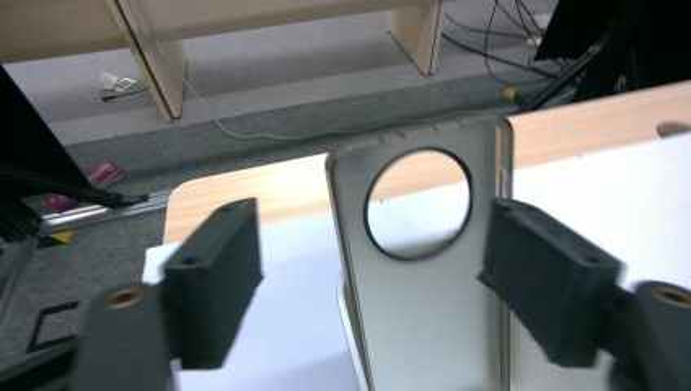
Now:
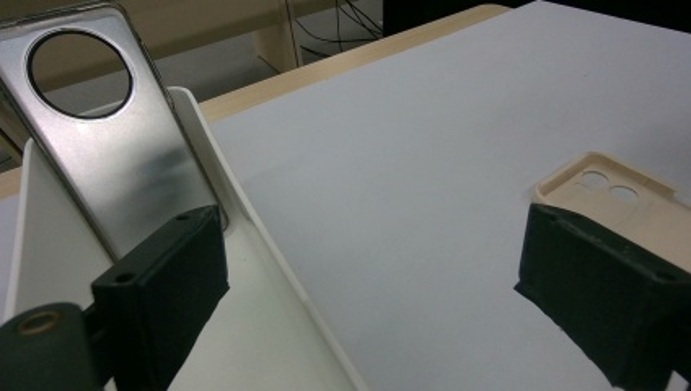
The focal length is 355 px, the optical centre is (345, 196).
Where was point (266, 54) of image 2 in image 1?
[397, 30]
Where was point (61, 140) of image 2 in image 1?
[371, 290]
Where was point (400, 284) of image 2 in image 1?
out of view
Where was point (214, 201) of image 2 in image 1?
[497, 368]
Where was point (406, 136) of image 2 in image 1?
out of view
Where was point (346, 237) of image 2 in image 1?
out of view
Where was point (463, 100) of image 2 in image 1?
out of view
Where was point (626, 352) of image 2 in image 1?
on the gripper
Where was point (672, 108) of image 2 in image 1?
out of view
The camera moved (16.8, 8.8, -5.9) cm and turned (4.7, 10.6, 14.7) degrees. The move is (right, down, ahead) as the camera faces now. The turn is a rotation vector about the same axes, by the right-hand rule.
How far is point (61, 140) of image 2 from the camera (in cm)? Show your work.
Same point in image 1: (371, 290)
Lens distortion: small
Corrected for the turn = (371, 290) rotated by (-4.7, -10.6, -14.7) degrees = (333, 320)
Shift in x = 333 − 61 = 272 px
Pixels from centre = 333 − 345 = -12 px
Depth = (focal length × move right − pixels from centre × move ahead) ÷ shift = (355 × 16.8 − (-12) × (-5.9)) ÷ 272 = (5964 − 70.8) ÷ 272 = 5893.2 ÷ 272 = 21.7 cm
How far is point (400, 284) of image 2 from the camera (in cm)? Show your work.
Same point in image 1: out of view, so can't triangulate
Depth ≈ 22.8 cm
